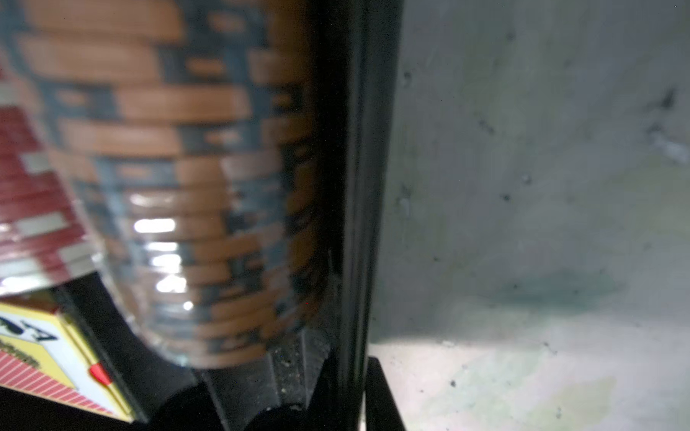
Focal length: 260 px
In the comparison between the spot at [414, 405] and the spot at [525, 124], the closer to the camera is the spot at [525, 124].
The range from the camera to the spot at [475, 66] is 2.3 inches.
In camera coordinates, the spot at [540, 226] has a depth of 2.8 inches.
